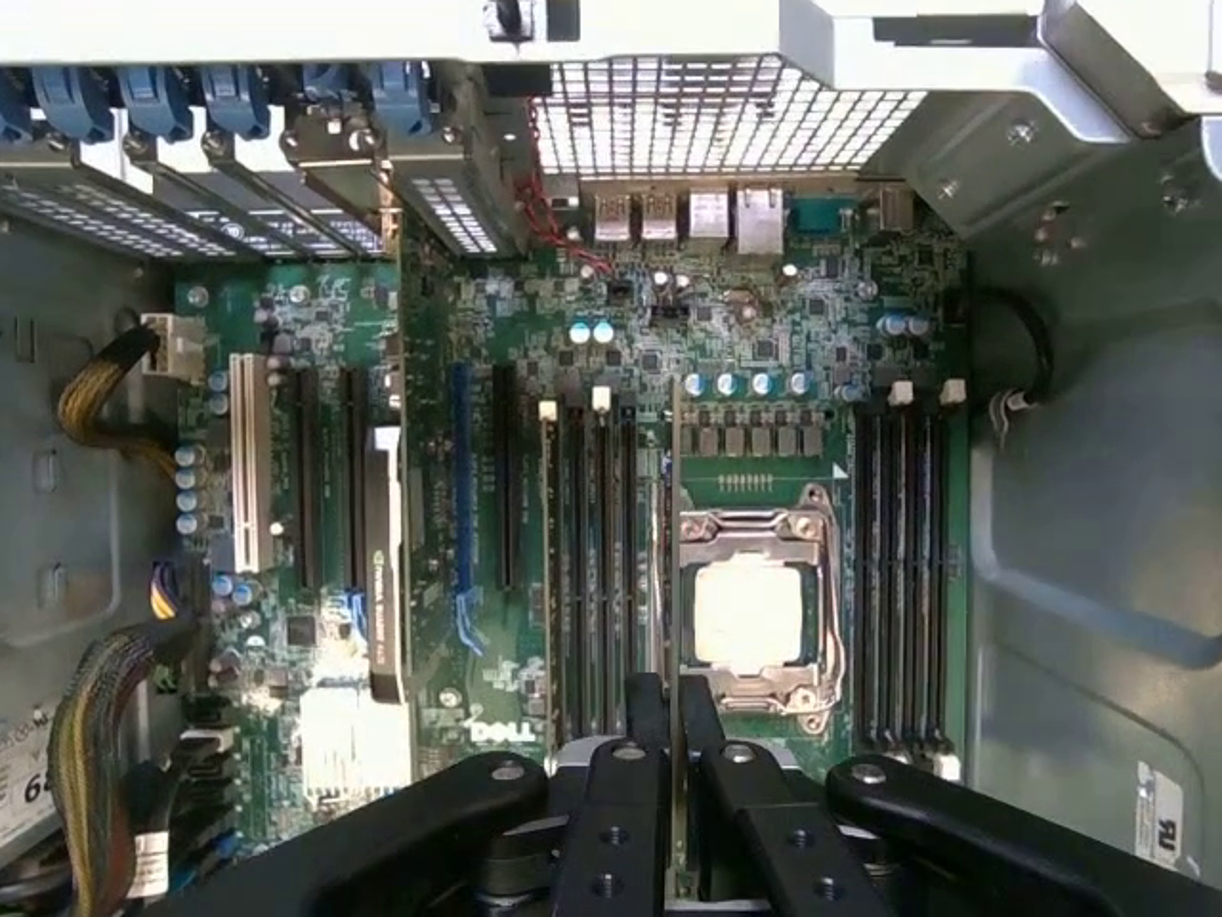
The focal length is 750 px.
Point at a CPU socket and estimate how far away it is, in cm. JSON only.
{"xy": [749, 616], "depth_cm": 29.9}
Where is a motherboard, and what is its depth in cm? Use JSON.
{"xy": [764, 344], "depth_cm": 30.2}
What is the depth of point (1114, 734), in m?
0.215
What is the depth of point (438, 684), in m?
0.309
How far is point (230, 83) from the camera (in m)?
0.177
